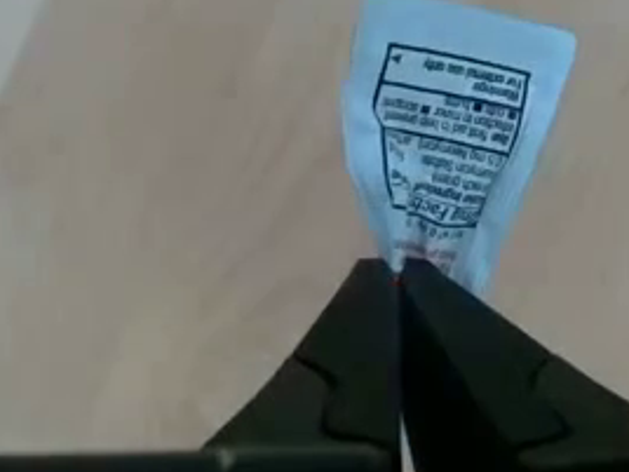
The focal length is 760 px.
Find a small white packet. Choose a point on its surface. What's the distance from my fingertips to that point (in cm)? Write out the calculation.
Where the fingertips would meet: at (389, 286), depth ~ 11.0 cm
Small white packet: at (461, 66), depth ~ 12.5 cm
Forward = object depth - fingertip depth = 12.5 - 11.0 = 1.5 cm
Right of the fingertips ~ 1.3 cm
Down from the fingertips ~ -3.3 cm
Distance = sqrt(forward**2 + right**2 + down**2) = sqrt(1.5**2 + 1.3**2 + (-3.3)**2) = 3.9 cm
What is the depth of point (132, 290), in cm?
18.0
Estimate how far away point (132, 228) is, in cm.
17.7
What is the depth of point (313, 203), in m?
0.183
